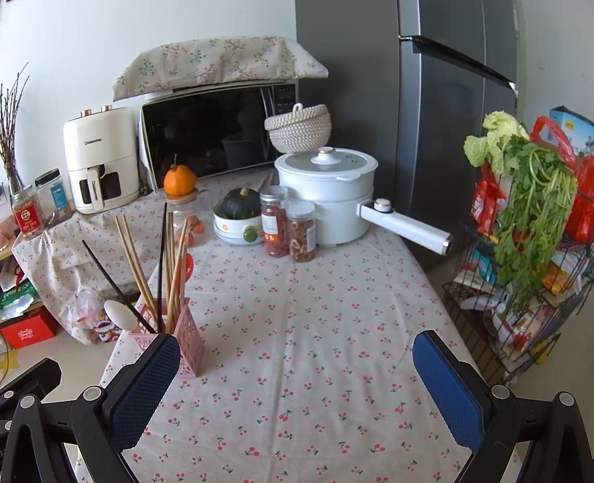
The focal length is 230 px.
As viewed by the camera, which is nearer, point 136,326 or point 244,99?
point 136,326

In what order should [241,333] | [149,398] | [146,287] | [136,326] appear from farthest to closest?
[241,333]
[146,287]
[136,326]
[149,398]

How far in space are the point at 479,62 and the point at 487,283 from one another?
2.582 feet

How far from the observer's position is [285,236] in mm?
592

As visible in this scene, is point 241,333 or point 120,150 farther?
point 120,150

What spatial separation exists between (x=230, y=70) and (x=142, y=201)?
451 millimetres

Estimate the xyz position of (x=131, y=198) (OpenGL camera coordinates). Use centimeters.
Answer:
(-50.3, 15.4, -70.6)

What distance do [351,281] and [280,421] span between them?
31.1cm

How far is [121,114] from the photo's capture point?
0.590m

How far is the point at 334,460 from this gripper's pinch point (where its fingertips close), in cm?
24.5

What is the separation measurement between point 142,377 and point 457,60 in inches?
38.97

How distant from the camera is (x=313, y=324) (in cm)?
44.9

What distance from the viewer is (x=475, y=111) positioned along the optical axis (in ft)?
2.453

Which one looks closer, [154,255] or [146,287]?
[146,287]

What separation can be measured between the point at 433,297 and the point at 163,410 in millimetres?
503

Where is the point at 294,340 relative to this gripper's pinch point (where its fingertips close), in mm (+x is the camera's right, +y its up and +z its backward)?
(-7, -107, -292)

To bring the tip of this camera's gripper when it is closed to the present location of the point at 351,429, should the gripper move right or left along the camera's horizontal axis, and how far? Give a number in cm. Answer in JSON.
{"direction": "right", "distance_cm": 6.6}

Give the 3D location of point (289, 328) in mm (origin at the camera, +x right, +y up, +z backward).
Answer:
(-14, -130, -443)

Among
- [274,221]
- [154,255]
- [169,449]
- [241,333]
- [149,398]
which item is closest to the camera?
[149,398]

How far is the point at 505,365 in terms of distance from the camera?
417 millimetres

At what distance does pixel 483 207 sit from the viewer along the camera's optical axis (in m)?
0.469

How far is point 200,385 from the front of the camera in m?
0.346

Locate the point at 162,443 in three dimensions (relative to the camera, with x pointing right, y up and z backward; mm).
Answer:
(-179, -253, -259)

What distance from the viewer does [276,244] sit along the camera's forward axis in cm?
59.6

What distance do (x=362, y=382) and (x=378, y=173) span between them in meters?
0.652

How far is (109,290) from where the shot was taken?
68.7cm

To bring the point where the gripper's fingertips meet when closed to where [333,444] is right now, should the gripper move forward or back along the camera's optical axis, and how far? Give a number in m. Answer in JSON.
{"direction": "forward", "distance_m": 0.140}
